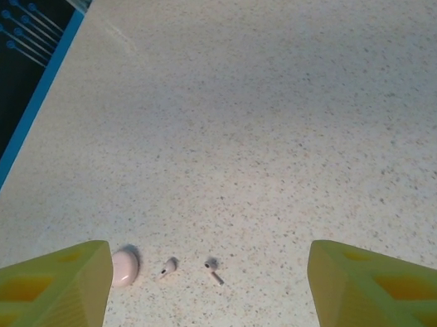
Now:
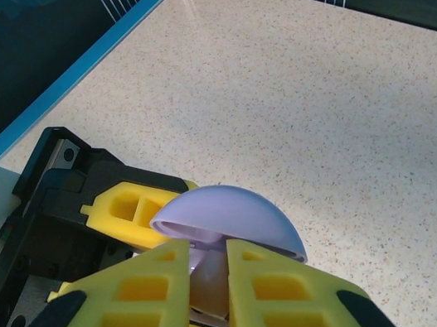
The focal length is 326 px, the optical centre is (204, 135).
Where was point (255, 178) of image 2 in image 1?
[185, 138]
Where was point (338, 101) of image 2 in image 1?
[234, 44]
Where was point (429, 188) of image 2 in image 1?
[324, 79]
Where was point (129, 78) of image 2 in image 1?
[67, 106]
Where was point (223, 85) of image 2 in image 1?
[141, 76]
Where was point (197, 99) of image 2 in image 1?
[124, 97]
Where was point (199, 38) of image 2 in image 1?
[113, 47]
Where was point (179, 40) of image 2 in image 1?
[98, 57]
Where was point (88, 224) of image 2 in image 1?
out of view
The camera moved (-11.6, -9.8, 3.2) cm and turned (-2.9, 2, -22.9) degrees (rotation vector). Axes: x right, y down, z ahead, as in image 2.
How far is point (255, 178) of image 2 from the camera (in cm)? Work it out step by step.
Match in image 1: (185, 138)
Lens distortion: small
Without the rotation = (185, 138) rotated by (2.9, -2, 22.9) degrees = (177, 112)
Shift in x = 177 - 255 = -78 px
Pixels from centre = 177 - 204 = -27 px
Depth = (focal length · move right - pixels from centre · move ahead) / shift = (326 · (-11.6) - (-27) · 3.2) / (-78) = (-3781.6 - (-86.4)) / (-78) = -3695.2 / (-78) = 47.4 cm
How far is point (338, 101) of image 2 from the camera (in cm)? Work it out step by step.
Match in image 1: (234, 44)
Lens distortion: small
Without the rotation = (234, 44) rotated by (2.9, -2, 22.9) degrees = (260, 44)
Shift in x = 260 - 338 = -78 px
Pixels from centre = 260 - 204 = 56 px
Depth = (focal length · move right - pixels from centre · move ahead) / shift = (326 · (-11.6) - 56 · 3.2) / (-78) = (-3781.6 - 179.2) / (-78) = -3960.8 / (-78) = 50.8 cm
